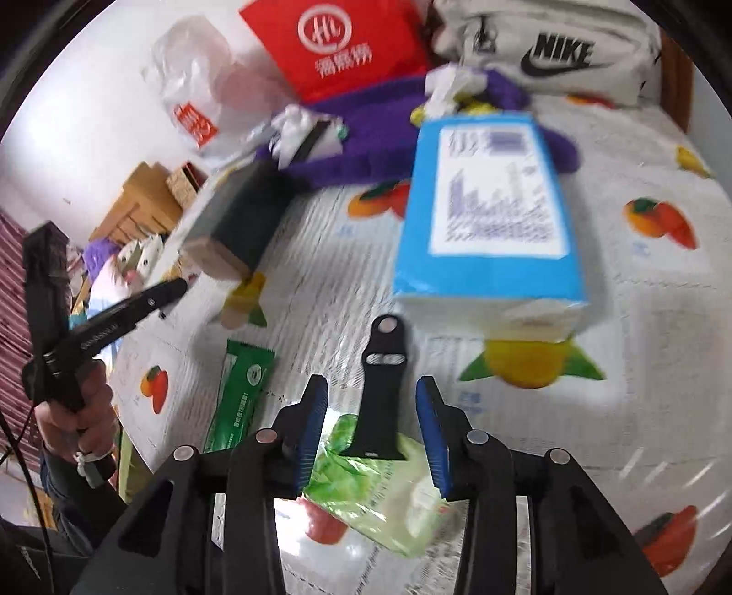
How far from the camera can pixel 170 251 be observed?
0.406 metres

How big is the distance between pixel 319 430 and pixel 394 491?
0.055m

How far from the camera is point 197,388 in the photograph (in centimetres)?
22.8

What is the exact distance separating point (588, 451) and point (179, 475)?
17.6cm

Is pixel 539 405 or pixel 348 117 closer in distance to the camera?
pixel 539 405

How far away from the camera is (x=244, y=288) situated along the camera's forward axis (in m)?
0.262

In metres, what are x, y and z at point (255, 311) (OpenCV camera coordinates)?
(-0.106, 0.001, 0.240)

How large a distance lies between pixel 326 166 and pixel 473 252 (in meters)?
0.201

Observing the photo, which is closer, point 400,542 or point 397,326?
point 400,542

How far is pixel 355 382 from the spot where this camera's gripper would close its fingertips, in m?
0.046

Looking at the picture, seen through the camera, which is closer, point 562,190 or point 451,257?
point 451,257

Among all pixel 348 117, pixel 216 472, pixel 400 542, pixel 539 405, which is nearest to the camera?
pixel 216 472

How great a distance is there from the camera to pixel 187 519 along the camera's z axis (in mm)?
42

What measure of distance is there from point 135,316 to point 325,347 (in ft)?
0.489

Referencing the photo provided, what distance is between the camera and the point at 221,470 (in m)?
0.063

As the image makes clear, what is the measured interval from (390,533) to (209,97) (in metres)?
0.567

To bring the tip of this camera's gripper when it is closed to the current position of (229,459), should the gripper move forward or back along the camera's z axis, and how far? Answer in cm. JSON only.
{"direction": "back", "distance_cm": 6.2}

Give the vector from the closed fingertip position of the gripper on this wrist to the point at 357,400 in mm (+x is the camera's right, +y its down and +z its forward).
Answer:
(-10, 18, 38)

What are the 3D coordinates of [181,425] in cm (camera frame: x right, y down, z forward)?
(-19.0, 11.4, 21.7)

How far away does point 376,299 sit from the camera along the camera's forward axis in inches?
7.75

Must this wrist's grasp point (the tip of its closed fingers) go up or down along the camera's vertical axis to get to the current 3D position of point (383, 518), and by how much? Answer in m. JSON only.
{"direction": "down", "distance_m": 0.063}

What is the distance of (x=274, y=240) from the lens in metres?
0.278

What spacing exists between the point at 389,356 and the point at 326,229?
14.5 centimetres

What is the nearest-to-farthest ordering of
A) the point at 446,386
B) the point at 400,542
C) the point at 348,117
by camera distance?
the point at 400,542
the point at 446,386
the point at 348,117

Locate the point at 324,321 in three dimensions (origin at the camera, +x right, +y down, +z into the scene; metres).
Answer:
(-0.035, 0.007, 0.205)

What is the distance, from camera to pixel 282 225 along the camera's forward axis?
0.285m

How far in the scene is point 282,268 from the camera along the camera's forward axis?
0.825ft
